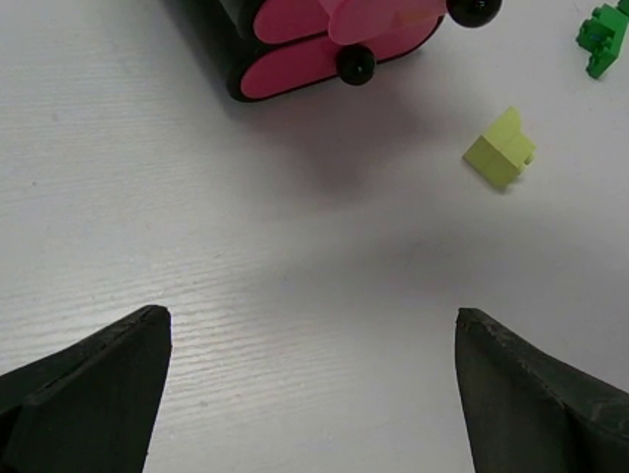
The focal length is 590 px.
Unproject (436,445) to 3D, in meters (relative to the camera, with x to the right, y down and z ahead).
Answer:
(0.079, 0.135, 0.370)

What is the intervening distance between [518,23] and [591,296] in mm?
279

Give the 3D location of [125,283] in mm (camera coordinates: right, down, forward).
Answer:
(-117, 29, 366)

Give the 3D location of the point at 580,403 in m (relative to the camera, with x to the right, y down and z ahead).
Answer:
(0.038, 0.024, 0.082)

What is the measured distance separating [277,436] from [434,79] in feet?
1.063

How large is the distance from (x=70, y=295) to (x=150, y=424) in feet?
0.809

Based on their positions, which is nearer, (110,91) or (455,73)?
(110,91)

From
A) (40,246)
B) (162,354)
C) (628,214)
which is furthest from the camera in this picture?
(628,214)

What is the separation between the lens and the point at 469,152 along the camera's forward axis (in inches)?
18.40

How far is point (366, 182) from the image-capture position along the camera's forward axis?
0.441m

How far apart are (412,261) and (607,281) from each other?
0.169 meters

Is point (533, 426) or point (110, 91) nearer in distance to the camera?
point (533, 426)

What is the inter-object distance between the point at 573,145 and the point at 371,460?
1.092ft

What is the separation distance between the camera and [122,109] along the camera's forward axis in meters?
0.416

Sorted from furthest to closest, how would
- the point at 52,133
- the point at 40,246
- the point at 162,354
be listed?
the point at 52,133, the point at 40,246, the point at 162,354

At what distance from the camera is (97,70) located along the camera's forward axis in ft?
1.393

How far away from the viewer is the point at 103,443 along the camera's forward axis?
0.354ft

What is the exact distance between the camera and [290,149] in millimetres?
437

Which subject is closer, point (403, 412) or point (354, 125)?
point (403, 412)

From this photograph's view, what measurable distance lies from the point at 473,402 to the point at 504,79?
0.457m

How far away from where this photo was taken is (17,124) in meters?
0.392

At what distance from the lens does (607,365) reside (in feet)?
1.398

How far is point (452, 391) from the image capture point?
38.8 cm
